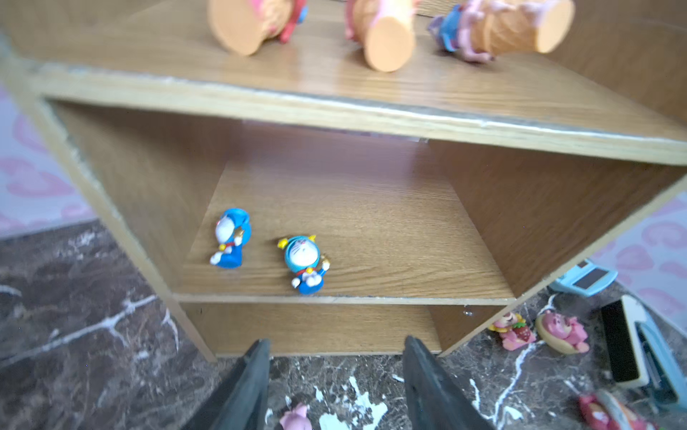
From where the picture was taken, the surface at <615, 339> is about 39.3 cm away.
The z-distance from the camera to the surface at <101, 210> is 11.9 cm.
Seen from the camera, the surface at <116, 285> lies at a depth of 35.2 cm.
The distance from the surface at <290, 229> to the surface at <615, 339> is 55.6 cm.
The distance from the camera to the surface at <290, 229> is 24.4 cm.
The range from the camera to the surface at <367, 251> is 24.1 cm.
The z-distance from the camera to the surface at <400, 401> is 30.8 cm.
